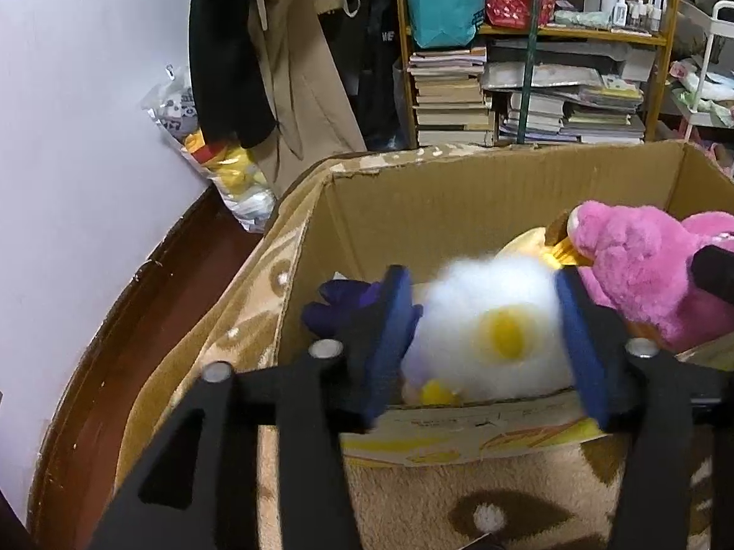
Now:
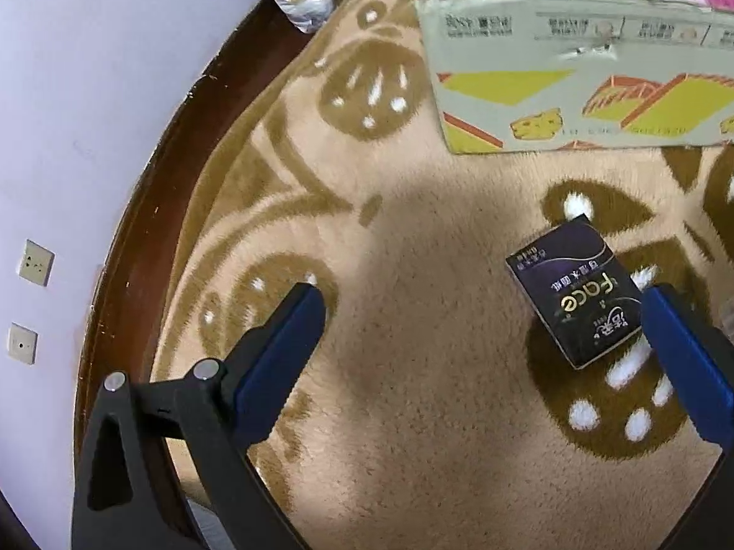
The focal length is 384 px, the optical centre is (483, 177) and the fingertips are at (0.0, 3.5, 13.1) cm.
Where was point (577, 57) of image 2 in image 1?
[458, 432]
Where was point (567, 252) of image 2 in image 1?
out of view
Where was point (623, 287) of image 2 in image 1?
out of view
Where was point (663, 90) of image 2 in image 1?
[565, 427]
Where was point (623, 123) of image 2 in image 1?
[530, 445]
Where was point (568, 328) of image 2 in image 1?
out of view
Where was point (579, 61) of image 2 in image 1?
[461, 432]
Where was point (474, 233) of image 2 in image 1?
[385, 543]
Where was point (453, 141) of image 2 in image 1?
[354, 463]
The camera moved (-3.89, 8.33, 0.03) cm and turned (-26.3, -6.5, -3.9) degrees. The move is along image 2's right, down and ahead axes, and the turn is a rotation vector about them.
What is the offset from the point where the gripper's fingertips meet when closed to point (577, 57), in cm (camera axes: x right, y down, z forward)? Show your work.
Same point in image 1: (458, 432)
Lens distortion: too large to triangulate
Depth ≈ 15.4 cm
Right of the camera ≈ 4.0 cm
Down from the camera ≈ -5.1 cm
Offset = (right, down, depth) - fingertips = (4.0, -5.1, 15.4) - (0.0, 3.5, 13.1) = (4.0, -8.6, 2.3) cm
Between the fingers? no
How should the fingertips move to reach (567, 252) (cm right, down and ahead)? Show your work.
Same point in image 1: out of view, so can't triangulate
Depth ≈ 17.5 cm
Right of the camera = (x - centre x) · depth / focal length = (567 - 483) · 17.5 / 384 = 3.8 cm
Down from the camera = (y - centre y) · depth / focal length = (252 - 177) · 17.5 / 384 = 3.4 cm
Offset = (right, down, depth) - fingertips = (3.8, 3.4, 17.5) - (0.0, 3.5, 13.1) = (3.8, -0.1, 4.4) cm
Between the fingers? no
